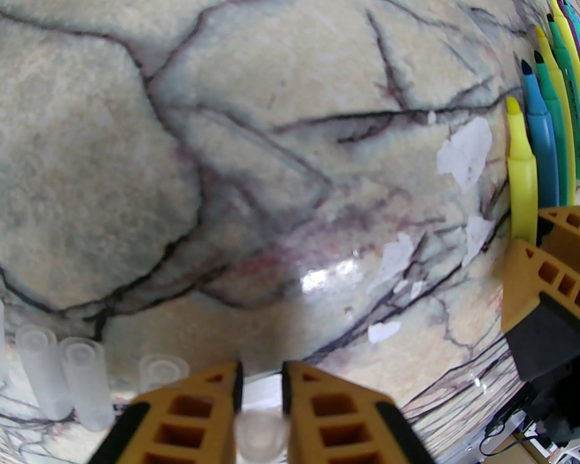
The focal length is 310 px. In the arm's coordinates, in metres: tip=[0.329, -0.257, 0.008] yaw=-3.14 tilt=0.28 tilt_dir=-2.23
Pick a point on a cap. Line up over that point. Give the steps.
Cap: at (37, 347)
Going straight down, the gripper lands at: (247, 361)
Error right in the image ≈ -0.068 m
Error up in the image ≈ 0.013 m
Image right, in the arm's axes = (cos(yaw), sin(yaw)) = (cos(-3.14), sin(-3.14)) = (-1.000, -0.002)
Image up, in the arm's axes = (-sin(yaw), cos(yaw)) = (0.002, -1.000)
Move = error right × image right + error up × image up = -0.068 × (-1.000, -0.002) + 0.013 × (0.002, -1.000) = (0.068, -0.013) m
New position = tip + move = (0.329, -0.257) + (0.068, -0.013) = (0.397, -0.270) m
Distance to move = √(0.068² + (-0.013)²) = 0.069 m
Lined up before moving (within 0.02 m)? 0.069 ≥ 0.02, so no
